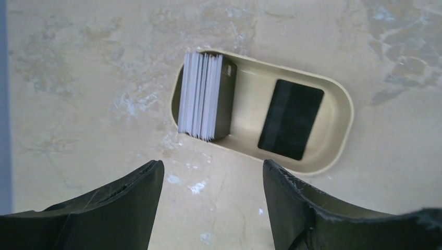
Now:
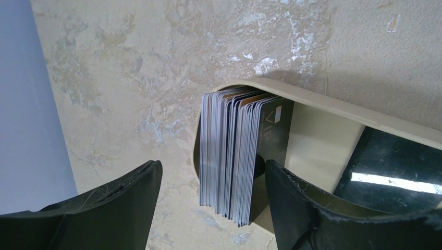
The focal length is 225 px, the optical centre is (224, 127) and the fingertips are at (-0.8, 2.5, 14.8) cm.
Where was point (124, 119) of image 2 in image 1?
[97, 99]
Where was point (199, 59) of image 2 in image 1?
[173, 48]
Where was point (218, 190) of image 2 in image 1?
[192, 122]
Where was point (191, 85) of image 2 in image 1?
[165, 67]
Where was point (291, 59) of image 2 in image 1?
[234, 47]
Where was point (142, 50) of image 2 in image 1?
[124, 43]
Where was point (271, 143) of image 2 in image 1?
[225, 90]
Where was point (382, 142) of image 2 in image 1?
[285, 89]
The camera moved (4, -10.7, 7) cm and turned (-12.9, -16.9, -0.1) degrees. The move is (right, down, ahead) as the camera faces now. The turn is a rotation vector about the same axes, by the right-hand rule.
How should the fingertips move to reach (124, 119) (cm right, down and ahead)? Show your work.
In image 1: (97, 99)
Lens distortion: small
Corrected for the turn = (97, 99) rotated by (12.9, 16.9, 0.1) degrees = (170, 51)
Shift in y = 51 - 119 = -68 px
Pixels from centre = 51 - 127 = -76 px
Depth = (focal length · move down - pixels from centre · move ahead) / shift = (225 · (-10.7) - (-76) · 7) / (-68) = (-2407.5 - (-532)) / (-68) = -1875.5 / (-68) = 27.6 cm
Right of the camera = (x - centre x) · depth / focal length = (124 - 224) · 27.6 / 225 = -12.3 cm
Down from the camera = (y - centre y) · depth / focal length = (119 - 127) · 27.6 / 225 = -1.0 cm
Offset = (right, down, depth) - fingertips = (-12.3, -1.0, 27.6) - (-0.8, 2.5, 14.8) = (-11.5, -3.5, 12.8) cm
Between the fingers? no
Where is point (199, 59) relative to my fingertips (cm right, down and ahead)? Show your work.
In image 1: (173, 48)
Lens distortion: small
Corrected for the turn = (173, 48) rotated by (12.9, 16.9, 0.1) degrees = (239, -12)
Shift in y = -12 - 59 = -71 px
Pixels from centre = -12 - 127 = -139 px
Depth = (focal length · move down - pixels from centre · move ahead) / shift = (225 · (-10.7) - (-139) · 7) / (-71) = (-2407.5 - (-973)) / (-71) = -1434.5 / (-71) = 20.2 cm
Right of the camera = (x - centre x) · depth / focal length = (199 - 224) · 20.2 / 225 = -2.2 cm
Down from the camera = (y - centre y) · depth / focal length = (59 - 127) · 20.2 / 225 = -6.1 cm
Offset = (right, down, depth) - fingertips = (-2.2, -6.1, 20.2) - (-0.8, 2.5, 14.8) = (-1.4, -8.6, 5.4) cm
Between the fingers? no
